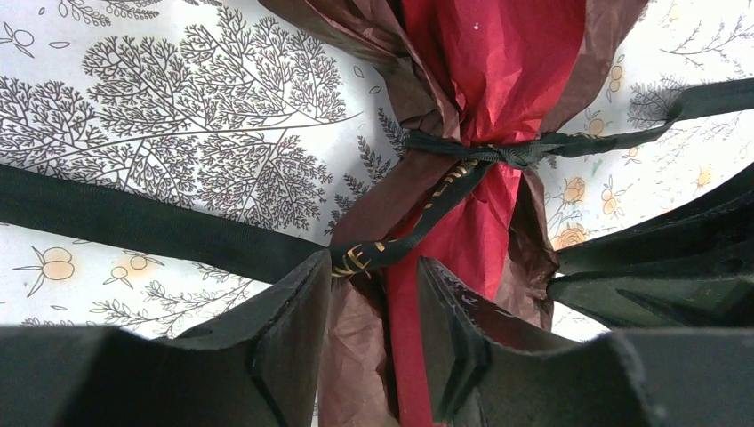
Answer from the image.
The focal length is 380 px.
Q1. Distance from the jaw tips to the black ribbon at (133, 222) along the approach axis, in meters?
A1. About 0.025 meters.

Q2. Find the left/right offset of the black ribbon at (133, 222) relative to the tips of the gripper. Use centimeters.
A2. Left by 10.7 centimeters.

